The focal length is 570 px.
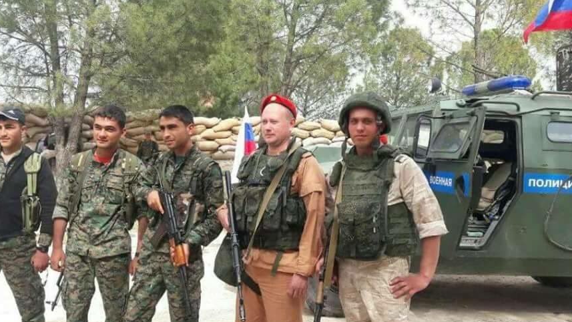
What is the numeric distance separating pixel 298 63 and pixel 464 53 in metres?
3.72

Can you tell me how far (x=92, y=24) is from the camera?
930 centimetres

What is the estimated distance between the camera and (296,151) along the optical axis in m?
2.73

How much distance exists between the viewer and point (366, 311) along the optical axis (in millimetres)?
2599

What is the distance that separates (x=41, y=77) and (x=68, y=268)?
27.5ft

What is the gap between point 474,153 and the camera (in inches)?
180

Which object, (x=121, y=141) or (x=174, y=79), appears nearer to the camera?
(x=174, y=79)

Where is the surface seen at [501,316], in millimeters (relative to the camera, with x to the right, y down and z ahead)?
(1963, 1414, 5168)

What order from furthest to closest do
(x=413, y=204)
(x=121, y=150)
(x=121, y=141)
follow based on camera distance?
(x=121, y=141) → (x=121, y=150) → (x=413, y=204)

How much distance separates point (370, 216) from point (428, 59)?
36.9 feet

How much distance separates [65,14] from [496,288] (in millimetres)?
8133

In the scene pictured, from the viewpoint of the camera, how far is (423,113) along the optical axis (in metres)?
5.13

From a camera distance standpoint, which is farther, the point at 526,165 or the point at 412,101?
the point at 412,101

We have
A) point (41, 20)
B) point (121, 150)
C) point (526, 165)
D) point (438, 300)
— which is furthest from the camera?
point (41, 20)

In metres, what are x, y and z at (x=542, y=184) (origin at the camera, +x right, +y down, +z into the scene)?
(2.13, 0.19, 4.74)

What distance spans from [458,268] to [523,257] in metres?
0.55

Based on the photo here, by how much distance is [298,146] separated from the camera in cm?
278

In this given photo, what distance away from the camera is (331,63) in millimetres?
12461

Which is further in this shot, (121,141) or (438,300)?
(121,141)

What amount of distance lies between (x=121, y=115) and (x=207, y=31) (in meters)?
7.90

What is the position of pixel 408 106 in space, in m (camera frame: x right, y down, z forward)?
(1.22, -0.54, 5.71)

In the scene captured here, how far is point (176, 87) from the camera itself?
34.2 feet

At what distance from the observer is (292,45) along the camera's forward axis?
1242cm
